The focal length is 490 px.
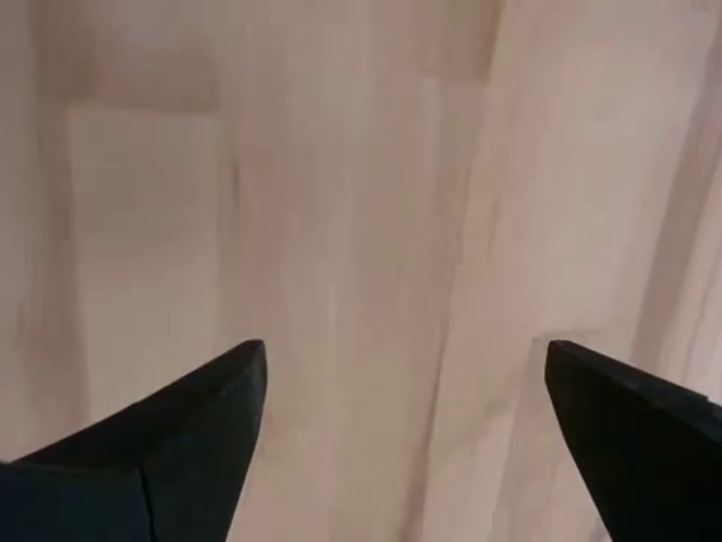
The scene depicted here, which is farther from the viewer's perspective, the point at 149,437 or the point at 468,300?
the point at 468,300

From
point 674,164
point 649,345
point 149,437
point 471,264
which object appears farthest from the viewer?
point 649,345

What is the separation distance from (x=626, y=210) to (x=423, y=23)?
128 millimetres

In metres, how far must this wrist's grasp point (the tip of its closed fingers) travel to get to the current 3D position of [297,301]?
0.076

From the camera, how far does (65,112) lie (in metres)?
0.134

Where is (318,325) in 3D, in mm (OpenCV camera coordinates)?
(-16, 20, 181)

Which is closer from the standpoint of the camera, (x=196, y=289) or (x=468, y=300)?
(x=196, y=289)

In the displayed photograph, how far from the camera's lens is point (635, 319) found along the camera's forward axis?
0.803ft

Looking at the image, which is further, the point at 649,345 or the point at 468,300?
the point at 649,345

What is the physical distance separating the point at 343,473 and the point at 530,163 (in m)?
0.151

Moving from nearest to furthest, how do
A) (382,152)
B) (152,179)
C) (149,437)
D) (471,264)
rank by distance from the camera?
(149,437), (152,179), (382,152), (471,264)

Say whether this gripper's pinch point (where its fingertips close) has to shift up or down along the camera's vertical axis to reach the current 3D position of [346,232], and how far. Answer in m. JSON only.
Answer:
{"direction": "up", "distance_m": 0.033}

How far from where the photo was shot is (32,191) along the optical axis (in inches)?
5.38

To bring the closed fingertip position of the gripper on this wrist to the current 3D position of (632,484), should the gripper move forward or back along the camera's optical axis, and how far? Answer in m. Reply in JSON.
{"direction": "back", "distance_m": 0.032}

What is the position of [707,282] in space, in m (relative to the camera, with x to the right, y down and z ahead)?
(0.187, 0.006, 0.257)

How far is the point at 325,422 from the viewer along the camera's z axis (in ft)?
0.643

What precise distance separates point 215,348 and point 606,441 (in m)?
0.127

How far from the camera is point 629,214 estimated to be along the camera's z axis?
8.68 inches

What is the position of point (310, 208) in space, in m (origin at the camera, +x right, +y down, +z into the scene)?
(-0.017, -0.021, 0.166)

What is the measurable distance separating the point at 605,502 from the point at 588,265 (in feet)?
0.512

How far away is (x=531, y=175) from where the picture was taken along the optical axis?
19.4cm

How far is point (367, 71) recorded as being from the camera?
159 mm

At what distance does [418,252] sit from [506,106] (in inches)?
2.50

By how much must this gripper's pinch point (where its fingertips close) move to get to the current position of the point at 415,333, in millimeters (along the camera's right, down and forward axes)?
(10, 6, 89)

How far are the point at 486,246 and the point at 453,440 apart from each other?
9.3 cm

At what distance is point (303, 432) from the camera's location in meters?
0.194

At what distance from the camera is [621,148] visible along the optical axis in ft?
0.678
